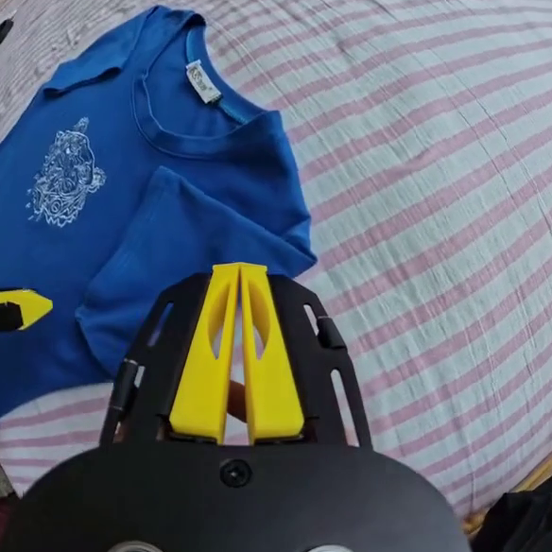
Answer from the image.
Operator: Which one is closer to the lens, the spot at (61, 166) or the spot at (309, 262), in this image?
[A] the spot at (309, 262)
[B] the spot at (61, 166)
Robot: [A]
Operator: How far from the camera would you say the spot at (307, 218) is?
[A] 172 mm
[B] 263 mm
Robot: [B]
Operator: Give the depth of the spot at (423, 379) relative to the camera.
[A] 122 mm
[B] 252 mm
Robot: [B]
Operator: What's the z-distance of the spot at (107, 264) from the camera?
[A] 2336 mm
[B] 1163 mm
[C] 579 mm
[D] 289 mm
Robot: [D]
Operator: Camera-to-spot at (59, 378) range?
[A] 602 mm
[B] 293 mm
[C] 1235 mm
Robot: [B]
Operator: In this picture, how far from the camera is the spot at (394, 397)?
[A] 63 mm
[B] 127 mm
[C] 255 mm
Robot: [C]
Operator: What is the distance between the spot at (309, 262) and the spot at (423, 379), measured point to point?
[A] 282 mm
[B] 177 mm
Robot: [B]
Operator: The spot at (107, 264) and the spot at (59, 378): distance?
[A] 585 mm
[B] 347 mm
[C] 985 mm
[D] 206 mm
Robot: [D]
